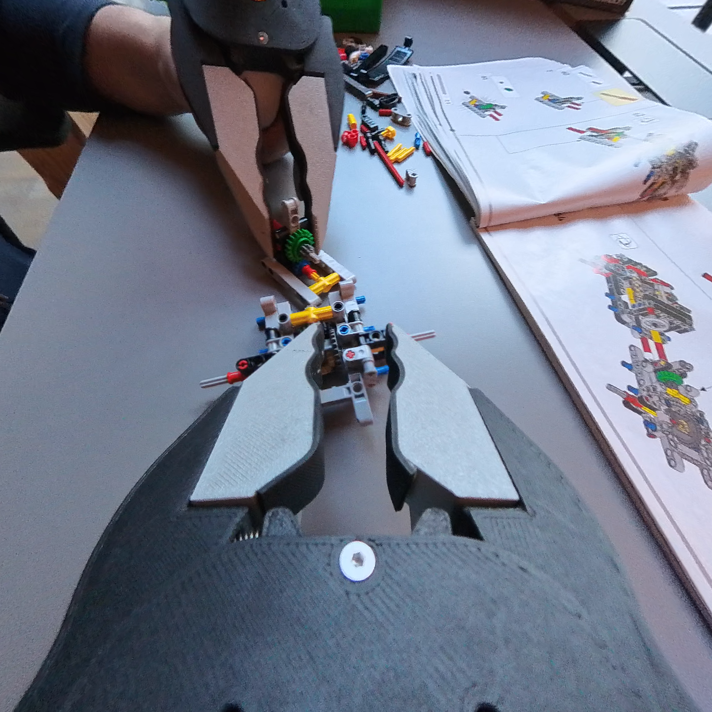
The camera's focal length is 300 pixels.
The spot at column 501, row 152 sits 10 inches from the camera.
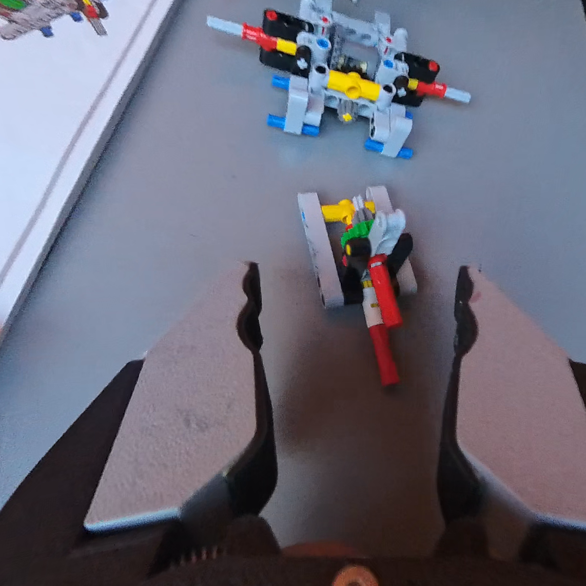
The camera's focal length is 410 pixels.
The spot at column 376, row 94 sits 8 inches from the camera.
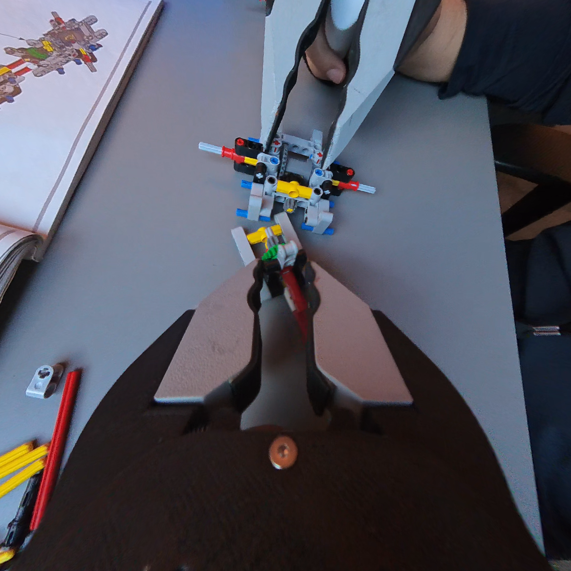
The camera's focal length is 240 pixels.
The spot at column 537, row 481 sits 8 inches from the camera.
